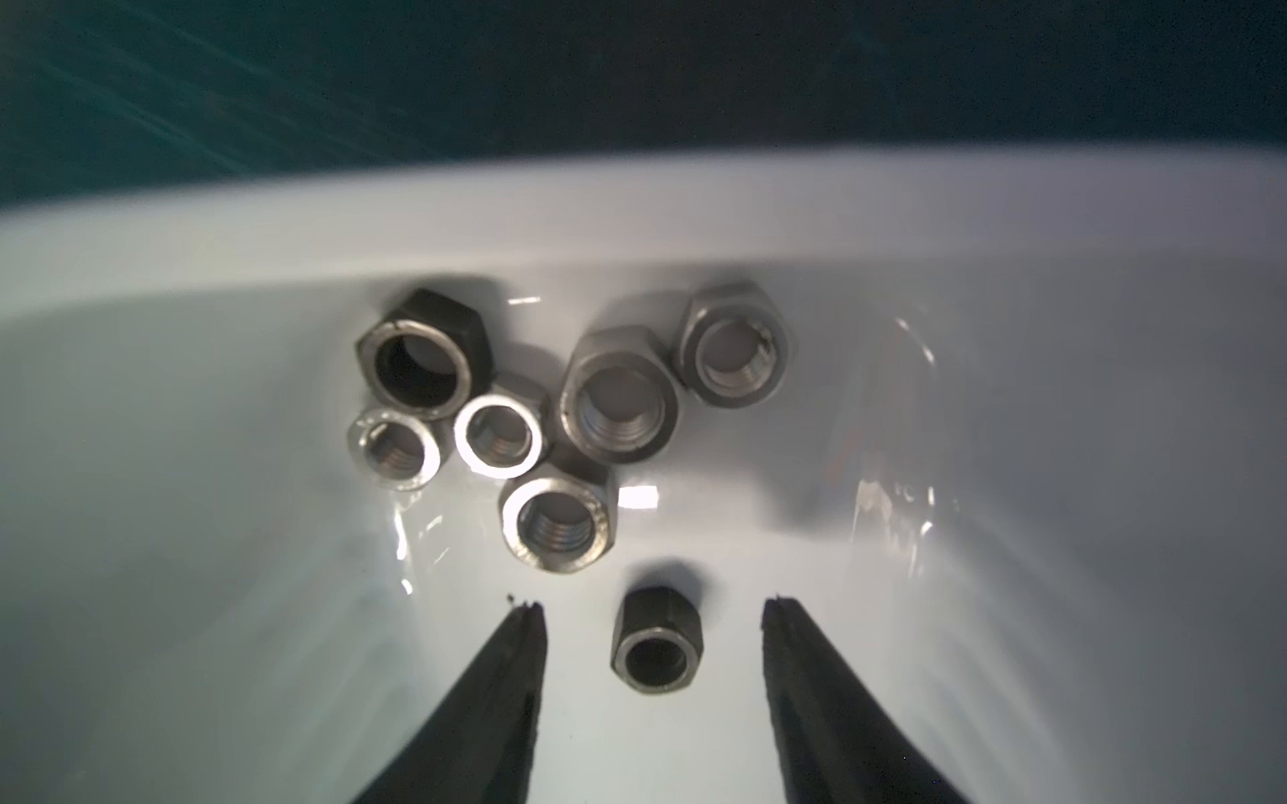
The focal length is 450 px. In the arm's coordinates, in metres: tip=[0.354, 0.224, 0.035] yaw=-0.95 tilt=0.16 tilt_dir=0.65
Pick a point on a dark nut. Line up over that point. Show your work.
Dark nut: pixel (659, 647)
Going straight down, the gripper lands at: (643, 611)
Error right in the picture: about 0.004 m
Error up in the picture: about -0.012 m
Picture right, in the arm's axes = (cos(yaw), sin(yaw)) = (cos(-0.95), sin(-0.95)) = (0.582, -0.813)
Picture up, in the arm's axes = (-sin(yaw), cos(yaw)) = (0.813, 0.582)
Move = error right * picture right + error up * picture up = 0.004 * (0.582, -0.813) + (-0.012) * (0.813, 0.582) = (-0.007, -0.010) m
New position = tip + move = (0.354, 0.224) + (-0.007, -0.010) = (0.347, 0.214) m
Distance to move = sqrt((-0.007)^2 + (-0.010)^2) = 0.012 m
Lined up to begin with (within 0.02 m)? 0.012 < 0.02, so yes
